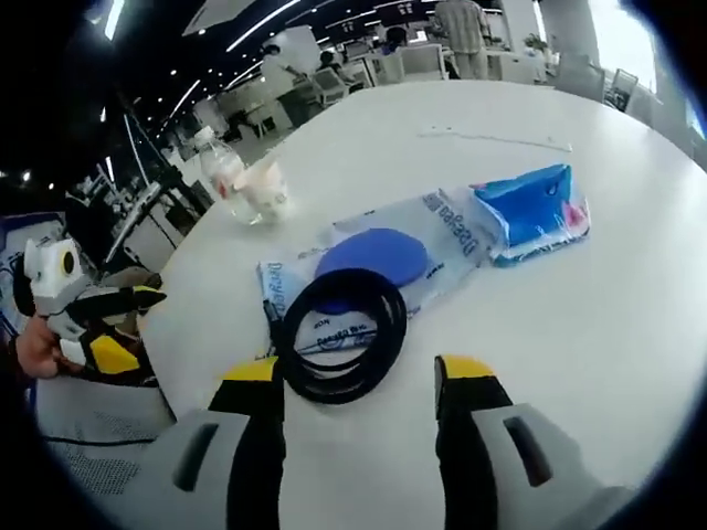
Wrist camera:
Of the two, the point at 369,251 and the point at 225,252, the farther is the point at 225,252.
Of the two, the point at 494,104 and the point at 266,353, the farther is the point at 494,104.
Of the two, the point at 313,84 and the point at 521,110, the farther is the point at 313,84.
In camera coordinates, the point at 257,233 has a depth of 33.0cm.
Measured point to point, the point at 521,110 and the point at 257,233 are 61.0cm apart.
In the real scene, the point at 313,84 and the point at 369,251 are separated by 332.2cm, point to point.
